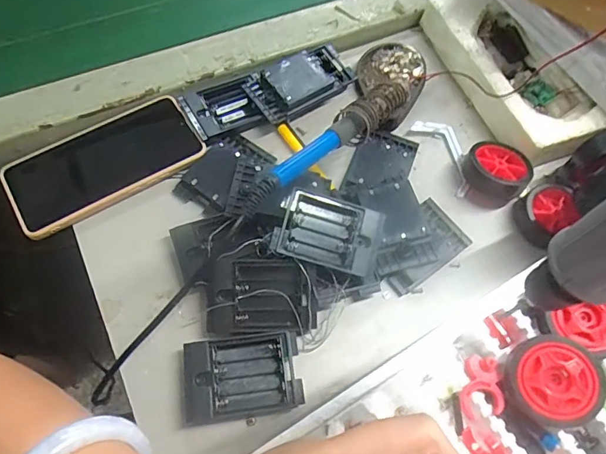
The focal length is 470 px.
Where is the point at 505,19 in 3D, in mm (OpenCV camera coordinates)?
(215, -220, 498)

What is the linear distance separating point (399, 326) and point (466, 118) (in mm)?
227

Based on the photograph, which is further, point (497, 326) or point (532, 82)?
point (532, 82)

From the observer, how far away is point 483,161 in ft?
1.38

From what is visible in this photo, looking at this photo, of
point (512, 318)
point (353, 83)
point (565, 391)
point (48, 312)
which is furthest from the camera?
point (48, 312)

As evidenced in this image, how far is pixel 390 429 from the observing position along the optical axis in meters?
0.16

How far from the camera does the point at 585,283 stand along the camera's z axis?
19.3 centimetres

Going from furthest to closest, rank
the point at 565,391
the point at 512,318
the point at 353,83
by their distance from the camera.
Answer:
1. the point at 353,83
2. the point at 512,318
3. the point at 565,391

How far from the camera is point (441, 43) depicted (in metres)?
0.49

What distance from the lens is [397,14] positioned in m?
0.50

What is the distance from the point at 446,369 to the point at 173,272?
226 millimetres

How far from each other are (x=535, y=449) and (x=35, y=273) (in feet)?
2.13

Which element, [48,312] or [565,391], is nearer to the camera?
[565,391]

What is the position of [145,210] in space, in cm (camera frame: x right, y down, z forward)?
(-13.7, -1.4, 40.4)

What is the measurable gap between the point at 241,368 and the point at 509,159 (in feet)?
0.98

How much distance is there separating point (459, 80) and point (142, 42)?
1.180 feet

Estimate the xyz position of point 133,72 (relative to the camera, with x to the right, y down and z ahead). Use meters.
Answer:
(-0.163, -0.148, 0.445)

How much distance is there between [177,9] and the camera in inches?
19.60

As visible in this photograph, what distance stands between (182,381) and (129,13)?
376 millimetres

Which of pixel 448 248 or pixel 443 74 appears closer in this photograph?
pixel 448 248

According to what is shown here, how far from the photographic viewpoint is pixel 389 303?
38.5 cm

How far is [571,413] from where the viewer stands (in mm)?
306

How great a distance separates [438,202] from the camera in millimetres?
432
